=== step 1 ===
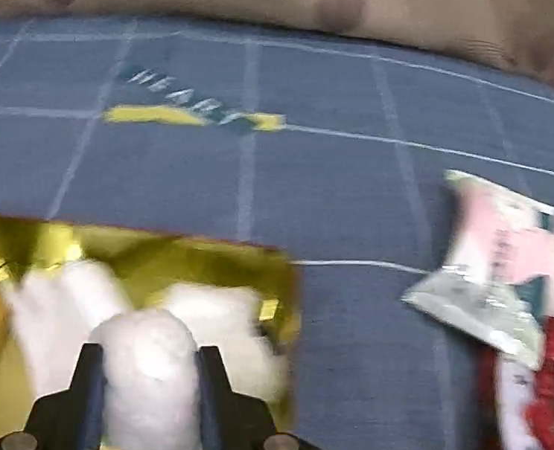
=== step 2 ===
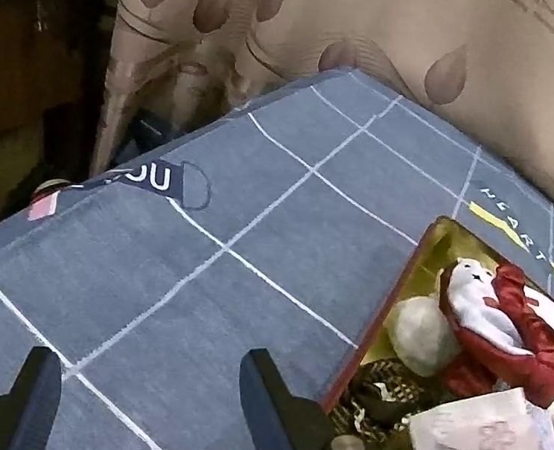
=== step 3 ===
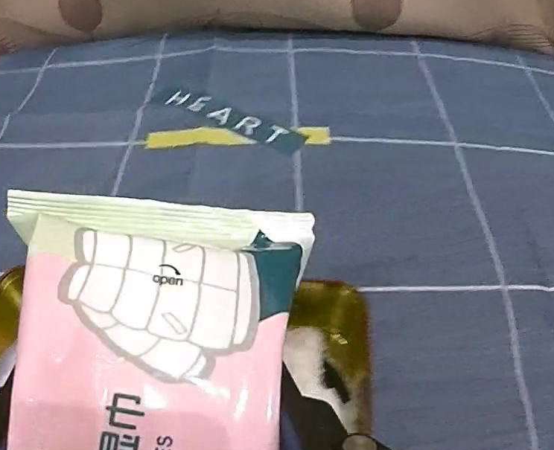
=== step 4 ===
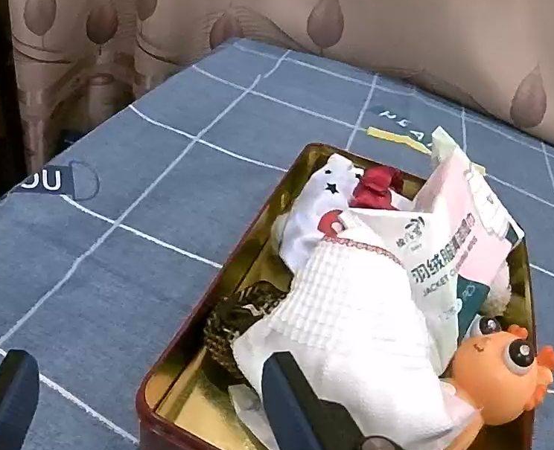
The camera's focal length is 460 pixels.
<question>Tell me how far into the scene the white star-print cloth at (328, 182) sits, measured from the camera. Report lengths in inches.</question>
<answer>10.5 inches.</answer>
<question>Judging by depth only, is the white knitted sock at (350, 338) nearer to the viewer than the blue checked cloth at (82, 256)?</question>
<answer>Yes.</answer>
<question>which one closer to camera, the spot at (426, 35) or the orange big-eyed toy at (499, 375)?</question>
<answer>The orange big-eyed toy at (499, 375).</answer>
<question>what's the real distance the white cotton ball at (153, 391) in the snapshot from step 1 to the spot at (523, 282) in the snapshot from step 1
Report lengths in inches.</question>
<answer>9.1 inches.</answer>
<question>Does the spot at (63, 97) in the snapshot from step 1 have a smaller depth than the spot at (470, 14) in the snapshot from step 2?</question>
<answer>Yes.</answer>
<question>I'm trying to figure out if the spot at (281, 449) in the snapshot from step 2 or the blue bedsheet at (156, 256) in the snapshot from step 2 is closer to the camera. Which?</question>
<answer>The spot at (281, 449) in the snapshot from step 2.</answer>
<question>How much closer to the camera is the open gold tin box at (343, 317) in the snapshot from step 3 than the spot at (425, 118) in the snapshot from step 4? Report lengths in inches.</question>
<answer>12.7 inches.</answer>
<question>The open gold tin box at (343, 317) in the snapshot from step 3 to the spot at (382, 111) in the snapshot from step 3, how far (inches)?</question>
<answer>8.3 inches.</answer>
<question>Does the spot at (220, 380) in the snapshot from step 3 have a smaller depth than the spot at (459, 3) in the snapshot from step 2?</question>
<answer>Yes.</answer>
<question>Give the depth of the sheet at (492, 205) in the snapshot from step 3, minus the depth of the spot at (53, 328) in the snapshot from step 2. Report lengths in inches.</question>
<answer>3.8 inches.</answer>
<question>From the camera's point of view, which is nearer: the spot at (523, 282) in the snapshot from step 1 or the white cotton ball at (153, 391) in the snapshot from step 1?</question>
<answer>The white cotton ball at (153, 391) in the snapshot from step 1.</answer>
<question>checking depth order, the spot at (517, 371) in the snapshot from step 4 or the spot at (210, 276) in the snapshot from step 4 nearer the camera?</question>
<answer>The spot at (517, 371) in the snapshot from step 4.</answer>
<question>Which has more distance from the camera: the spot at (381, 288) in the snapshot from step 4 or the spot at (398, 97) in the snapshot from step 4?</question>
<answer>The spot at (398, 97) in the snapshot from step 4.</answer>
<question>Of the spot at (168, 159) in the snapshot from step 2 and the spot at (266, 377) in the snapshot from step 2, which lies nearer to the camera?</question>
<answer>The spot at (266, 377) in the snapshot from step 2.</answer>
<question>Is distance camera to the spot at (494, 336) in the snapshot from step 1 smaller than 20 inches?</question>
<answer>Yes.</answer>
